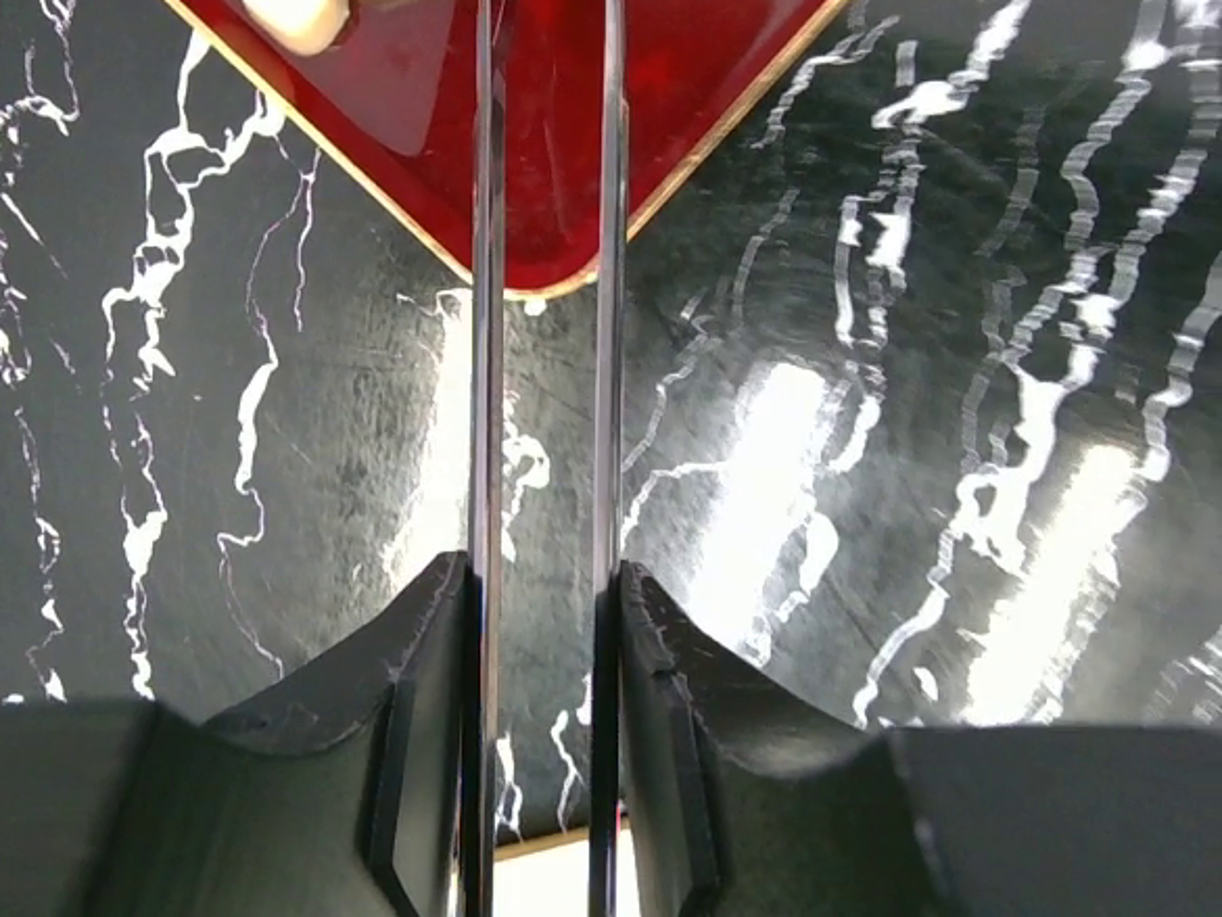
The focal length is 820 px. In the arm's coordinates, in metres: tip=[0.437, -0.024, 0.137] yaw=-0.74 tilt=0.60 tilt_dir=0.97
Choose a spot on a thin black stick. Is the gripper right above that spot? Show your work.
Thin black stick: pixel (489, 341)
Spot straight below the gripper: (585, 432)
Gap right in the image ≈ -0.011 m
Gap up in the image ≈ 0.042 m
Image right, in the arm's axes = (cos(yaw), sin(yaw)) = (cos(-0.74), sin(-0.74)) = (0.738, -0.674)
Image up, in the arm's axes = (-sin(yaw), cos(yaw)) = (0.674, 0.738)
Move = gap right · image right + gap up · image up = -0.011 · (0.738, -0.674) + 0.042 · (0.674, 0.738) = (0.020, 0.038) m
Target = tip + move = (0.437, -0.024) + (0.020, 0.038) = (0.457, 0.014) m
Distance to move = √(0.020² + 0.038²) = 0.043 m
Lined up (within 0.02 m)? 0.043 ≥ 0.02, so no
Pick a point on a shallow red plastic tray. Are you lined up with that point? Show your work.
Shallow red plastic tray: pixel (698, 69)
Spot straight below the gripper: (585, 432)
Gap right in the image ≈ 0.030 m
Gap up in the image ≈ 0.108 m
Image right, in the arm's axes = (cos(yaw), sin(yaw)) = (cos(-0.74), sin(-0.74)) = (0.738, -0.674)
Image up, in the arm's axes = (-sin(yaw), cos(yaw)) = (0.674, 0.738)
Move = gap right · image right + gap up · image up = 0.030 · (0.738, -0.674) + 0.108 · (0.674, 0.738) = (0.095, 0.059) m
Target = tip + move = (0.437, -0.024) + (0.095, 0.059) = (0.532, 0.035) m
Distance to move = √(0.095² + 0.059²) = 0.112 m
Lined up (within 0.02 m)? 0.112 ≥ 0.02, so no
